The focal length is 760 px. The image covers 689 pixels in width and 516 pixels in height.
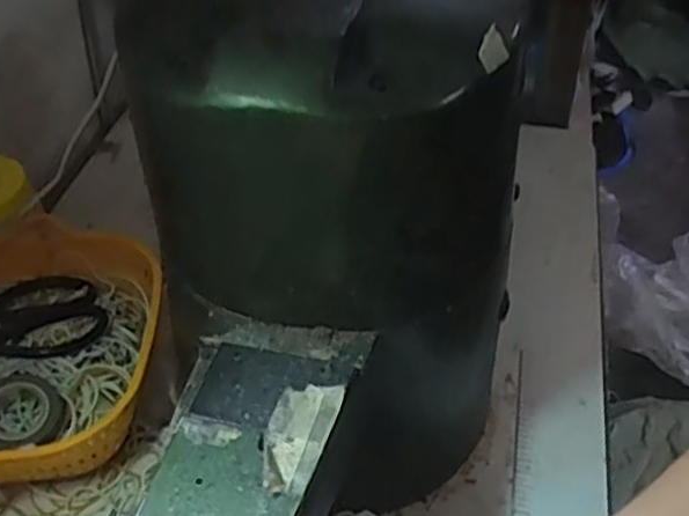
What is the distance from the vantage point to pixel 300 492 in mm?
326

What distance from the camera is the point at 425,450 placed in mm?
532

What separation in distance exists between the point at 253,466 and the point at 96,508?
0.233 m

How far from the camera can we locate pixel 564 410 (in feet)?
1.880

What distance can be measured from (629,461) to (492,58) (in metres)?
1.200

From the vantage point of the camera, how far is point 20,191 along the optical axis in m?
0.595

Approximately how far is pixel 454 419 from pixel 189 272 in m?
0.233

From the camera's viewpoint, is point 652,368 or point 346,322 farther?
point 652,368

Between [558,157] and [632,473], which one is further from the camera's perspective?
[632,473]

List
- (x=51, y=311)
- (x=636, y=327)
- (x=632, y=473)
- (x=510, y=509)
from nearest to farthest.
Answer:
(x=510, y=509) < (x=51, y=311) < (x=632, y=473) < (x=636, y=327)

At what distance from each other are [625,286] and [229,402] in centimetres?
129.7

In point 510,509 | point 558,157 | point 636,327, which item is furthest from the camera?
point 636,327

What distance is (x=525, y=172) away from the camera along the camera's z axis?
2.349 feet

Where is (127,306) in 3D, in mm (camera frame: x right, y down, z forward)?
(-172, 38, 603)

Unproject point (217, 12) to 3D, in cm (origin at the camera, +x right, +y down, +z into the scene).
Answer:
(-5.7, -11.0, 33.9)

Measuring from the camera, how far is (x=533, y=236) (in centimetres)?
66.7

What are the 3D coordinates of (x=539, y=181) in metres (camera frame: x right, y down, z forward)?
(0.186, -0.074, 0.721)

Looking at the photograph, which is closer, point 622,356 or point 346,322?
point 346,322

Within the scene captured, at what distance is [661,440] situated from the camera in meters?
1.326

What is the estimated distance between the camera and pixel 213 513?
0.319 metres

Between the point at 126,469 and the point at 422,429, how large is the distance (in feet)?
0.682

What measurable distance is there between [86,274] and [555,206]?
1.372 ft

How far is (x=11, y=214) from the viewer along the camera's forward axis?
590mm
